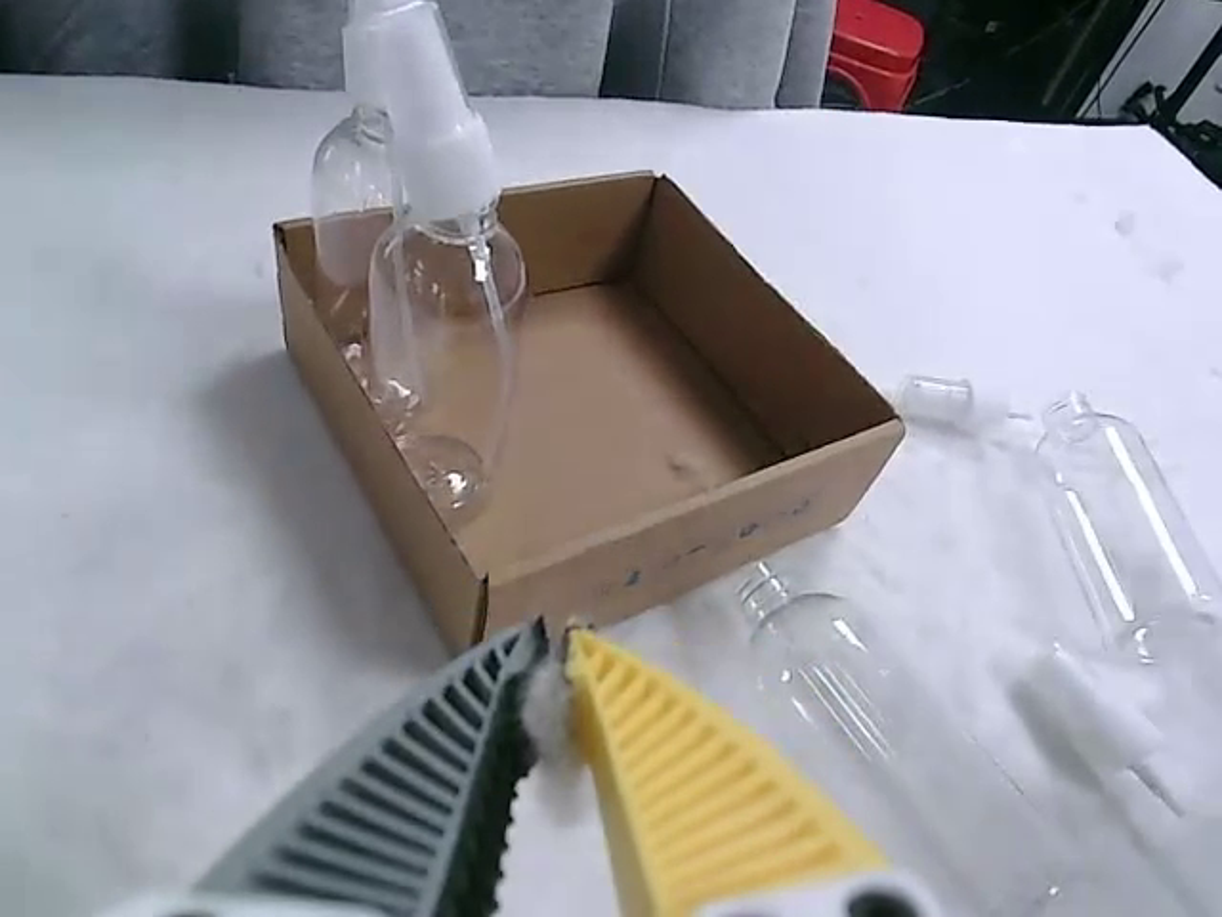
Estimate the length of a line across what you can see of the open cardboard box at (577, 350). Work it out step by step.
Real size ≈ 16.9 cm
Edges: (504, 193), (689, 589)
Size in the image = sqrt((689 - 504)^2 + (589 - 193)^2) = 437 px
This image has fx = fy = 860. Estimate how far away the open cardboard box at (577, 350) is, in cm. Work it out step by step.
Depth = focal length * real size / size in the image = 860 * 16.9 / 437 = 33.3 cm
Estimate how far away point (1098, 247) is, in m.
0.53
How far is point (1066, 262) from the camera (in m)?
0.51
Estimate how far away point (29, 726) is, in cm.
23.0
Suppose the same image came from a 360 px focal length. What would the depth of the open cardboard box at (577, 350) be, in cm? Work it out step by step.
Depth = focal length * real size / size in the image = 360 * 16.9 / 437 = 13.9 cm
